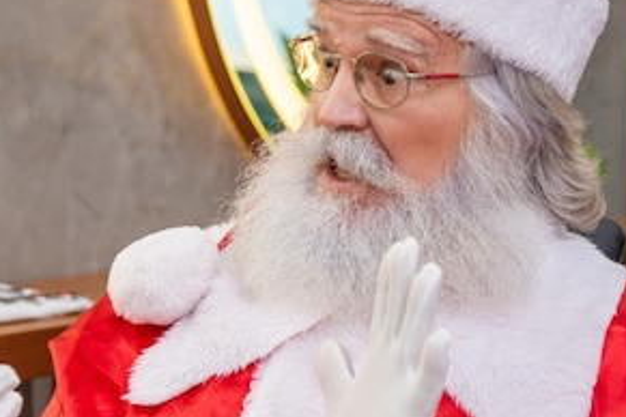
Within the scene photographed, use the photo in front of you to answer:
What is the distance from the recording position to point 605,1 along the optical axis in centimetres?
201

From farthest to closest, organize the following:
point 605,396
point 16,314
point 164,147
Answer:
point 164,147
point 16,314
point 605,396

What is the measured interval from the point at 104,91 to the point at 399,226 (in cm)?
96

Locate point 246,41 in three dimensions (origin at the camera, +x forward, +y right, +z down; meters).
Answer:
(2.83, -0.10, -0.25)

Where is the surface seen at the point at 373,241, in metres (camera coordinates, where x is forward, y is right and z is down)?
(1.85, 0.06, 0.03)

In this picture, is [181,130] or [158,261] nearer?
[158,261]

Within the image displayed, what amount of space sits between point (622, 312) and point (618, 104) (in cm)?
193

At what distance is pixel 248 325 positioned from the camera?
6.13 ft

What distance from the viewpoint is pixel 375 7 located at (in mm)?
1868

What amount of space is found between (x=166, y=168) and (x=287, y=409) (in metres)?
1.08

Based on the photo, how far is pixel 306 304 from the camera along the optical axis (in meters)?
1.86

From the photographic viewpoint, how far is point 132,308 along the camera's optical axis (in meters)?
1.90

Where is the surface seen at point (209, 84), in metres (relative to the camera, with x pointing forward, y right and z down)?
(2.88, -0.16, -0.19)

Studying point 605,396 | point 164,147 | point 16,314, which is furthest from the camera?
point 164,147

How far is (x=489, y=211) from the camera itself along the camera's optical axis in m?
1.89

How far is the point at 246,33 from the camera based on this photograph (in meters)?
2.83

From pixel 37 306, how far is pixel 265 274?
0.52 meters

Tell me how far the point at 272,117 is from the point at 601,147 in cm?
101

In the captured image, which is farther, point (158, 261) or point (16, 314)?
point (16, 314)

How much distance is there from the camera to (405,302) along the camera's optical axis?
1.48 m

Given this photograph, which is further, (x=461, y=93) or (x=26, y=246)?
(x=26, y=246)

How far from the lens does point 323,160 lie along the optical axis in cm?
188

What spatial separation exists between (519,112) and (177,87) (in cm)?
101
